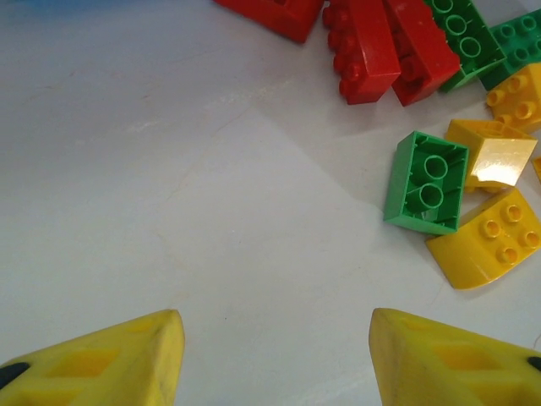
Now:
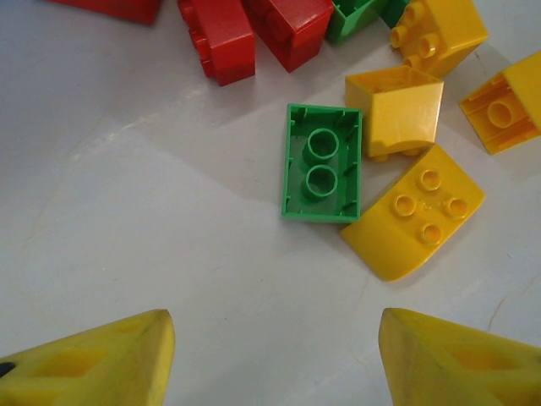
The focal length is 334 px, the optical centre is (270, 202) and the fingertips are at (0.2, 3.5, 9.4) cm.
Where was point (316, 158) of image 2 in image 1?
[429, 177]
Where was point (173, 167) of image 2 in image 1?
[301, 161]
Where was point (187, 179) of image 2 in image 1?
[310, 173]
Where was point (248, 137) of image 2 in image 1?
[364, 150]
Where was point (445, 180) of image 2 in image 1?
[525, 216]
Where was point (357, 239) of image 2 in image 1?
[444, 249]
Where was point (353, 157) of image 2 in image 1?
[457, 183]
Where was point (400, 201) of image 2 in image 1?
[488, 225]
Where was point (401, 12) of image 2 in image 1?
[501, 79]
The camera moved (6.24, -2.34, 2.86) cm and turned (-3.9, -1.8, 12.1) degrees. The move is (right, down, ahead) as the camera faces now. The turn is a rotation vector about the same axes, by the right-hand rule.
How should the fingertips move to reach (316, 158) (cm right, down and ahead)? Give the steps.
In image 1: (429, 177)
Lens distortion: small
Without the rotation = (429, 177) rotated by (3.9, 1.8, -12.1) degrees = (432, 119)
Parallax in x = 432 - 316 = 116 px
Pixels from centre = 432 - 270 = 162 px
Depth = (focal length · move right - pixels from centre · move ahead) / parallax = (334 · 6.24 - 162 · 2.86) / 116 = (2084.16 - 463.32) / 116 = 1620.84 / 116 = 14.0 cm
Right of the camera = (x - centre x) · depth / focal length = (316 - 270) · 14.0 / 334 = 1.9 cm
Down from the camera = (y - centre y) · depth / focal length = (158 - 202) · 14.0 / 334 = -1.8 cm
From the fingertips = (right, down, depth) - fingertips = (1.9, -1.8, 14.0) - (0.2, 3.5, 9.4) = (1.7, -5.3, 4.6) cm
If I closed now, would that point be between the fingertips? no
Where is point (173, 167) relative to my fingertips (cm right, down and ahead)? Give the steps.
In image 1: (301, 161)
Lens distortion: small
Without the rotation = (301, 161) rotated by (3.9, 1.8, -12.1) degrees = (300, 131)
Parallax in x = 300 - 173 = 127 px
Pixels from centre = 300 - 270 = 30 px
Depth = (focal length · move right - pixels from centre · move ahead) / parallax = (334 · 6.24 - 30 · 2.86) / 127 = (2084.16 - 85.8) / 127 = 1998.36 / 127 = 15.7 cm
Right of the camera = (x - centre x) · depth / focal length = (173 - 270) · 15.7 / 334 = -4.6 cm
Down from the camera = (y - centre y) · depth / focal length = (167 - 202) · 15.7 / 334 = -1.6 cm
From the fingertips = (right, down, depth) - fingertips = (-4.6, -1.6, 15.7) - (0.2, 3.5, 9.4) = (-4.8, -5.1, 6.3) cm
If I closed now, would that point be between the fingertips? no
